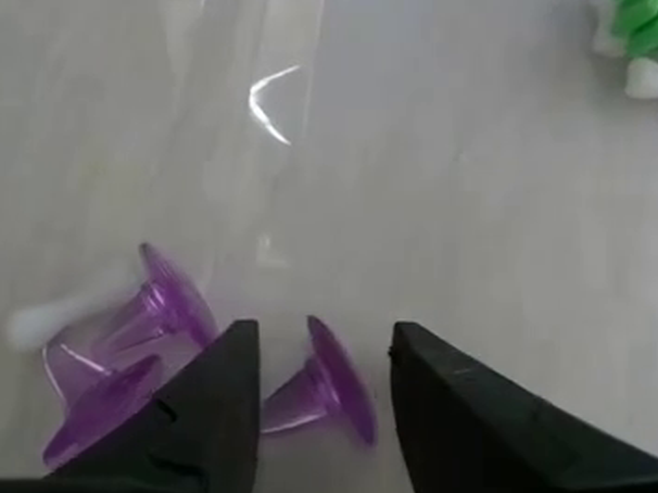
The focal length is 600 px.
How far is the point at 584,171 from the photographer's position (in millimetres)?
135

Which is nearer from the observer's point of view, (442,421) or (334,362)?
(442,421)

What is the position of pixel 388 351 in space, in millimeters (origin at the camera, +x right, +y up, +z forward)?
(11, -19, 112)

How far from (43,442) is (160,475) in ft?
0.17

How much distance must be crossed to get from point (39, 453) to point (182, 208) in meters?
0.05

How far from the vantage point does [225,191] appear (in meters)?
0.12

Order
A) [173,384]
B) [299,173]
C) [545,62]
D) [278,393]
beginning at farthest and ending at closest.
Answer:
[545,62] > [299,173] > [278,393] > [173,384]

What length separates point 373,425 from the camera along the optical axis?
4.18 inches

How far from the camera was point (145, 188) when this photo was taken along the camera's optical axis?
0.12 meters

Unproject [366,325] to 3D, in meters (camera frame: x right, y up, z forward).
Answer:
(0.007, -0.015, 0.114)

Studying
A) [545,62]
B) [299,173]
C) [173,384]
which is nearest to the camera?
[173,384]

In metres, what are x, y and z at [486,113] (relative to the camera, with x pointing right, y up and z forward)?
(0.035, 0.030, 0.139)

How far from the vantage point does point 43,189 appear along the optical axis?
0.12 m

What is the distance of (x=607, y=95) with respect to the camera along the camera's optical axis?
5.71 inches

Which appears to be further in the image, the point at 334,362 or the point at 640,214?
the point at 640,214

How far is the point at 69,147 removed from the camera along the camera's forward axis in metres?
0.12

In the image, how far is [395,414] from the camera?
103 millimetres

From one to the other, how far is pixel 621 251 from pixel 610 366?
0.03m

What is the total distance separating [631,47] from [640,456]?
0.11 meters

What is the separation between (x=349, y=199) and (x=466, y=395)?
0.06m

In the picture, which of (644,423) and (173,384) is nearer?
(173,384)

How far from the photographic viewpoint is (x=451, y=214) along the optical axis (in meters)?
0.13

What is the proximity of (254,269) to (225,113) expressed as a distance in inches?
1.47
